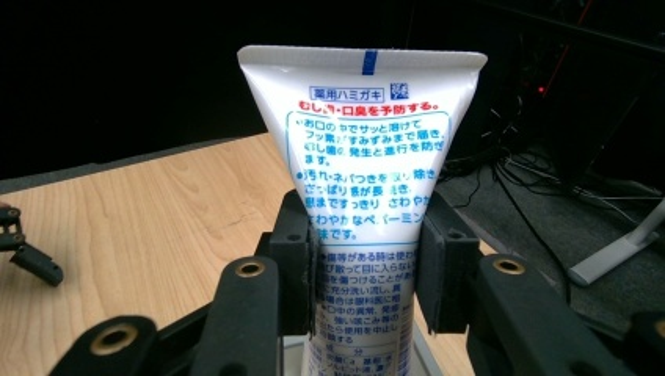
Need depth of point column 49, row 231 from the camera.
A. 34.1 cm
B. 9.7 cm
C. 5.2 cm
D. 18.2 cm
A

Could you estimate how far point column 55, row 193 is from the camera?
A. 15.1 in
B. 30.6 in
A

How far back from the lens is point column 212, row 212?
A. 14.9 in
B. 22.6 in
A

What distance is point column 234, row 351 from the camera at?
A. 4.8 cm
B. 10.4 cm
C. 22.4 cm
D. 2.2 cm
A

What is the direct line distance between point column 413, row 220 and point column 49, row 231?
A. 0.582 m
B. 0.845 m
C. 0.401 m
C

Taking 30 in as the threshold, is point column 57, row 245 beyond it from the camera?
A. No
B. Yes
A

